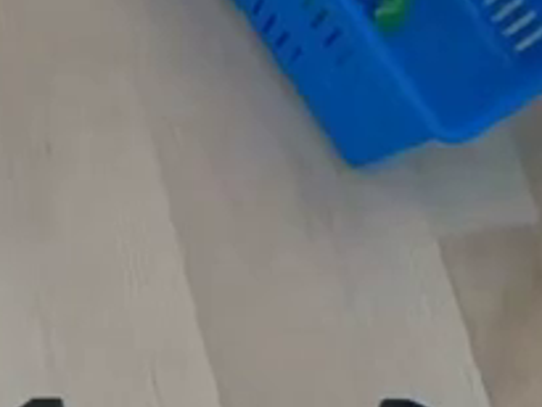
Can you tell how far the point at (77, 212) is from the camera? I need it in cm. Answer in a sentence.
From the look of it, the point at (77, 212) is 25.7 centimetres from the camera.

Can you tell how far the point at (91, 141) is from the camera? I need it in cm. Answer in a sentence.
The camera is separated from the point at (91, 141) by 26.7 centimetres.

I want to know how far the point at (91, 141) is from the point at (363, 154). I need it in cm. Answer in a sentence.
The distance separating the point at (91, 141) and the point at (363, 154) is roughly 8.9 centimetres.

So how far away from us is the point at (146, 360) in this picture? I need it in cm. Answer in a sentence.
The point at (146, 360) appears at a camera distance of 24.8 centimetres.

